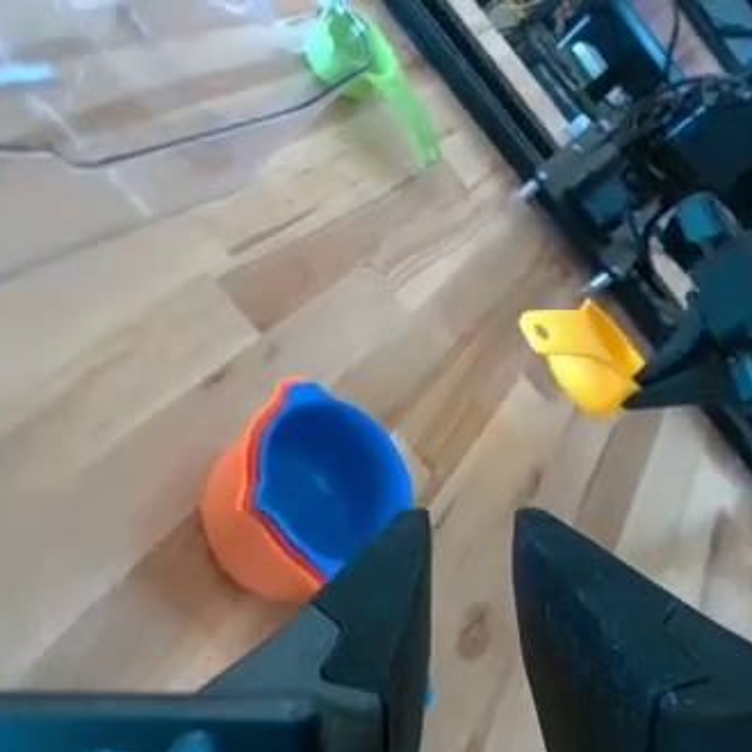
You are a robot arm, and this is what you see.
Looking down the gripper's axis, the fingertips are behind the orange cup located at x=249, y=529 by 6.4 inches.
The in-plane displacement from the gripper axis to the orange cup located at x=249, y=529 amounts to 3.0 inches left and 3.4 inches down.
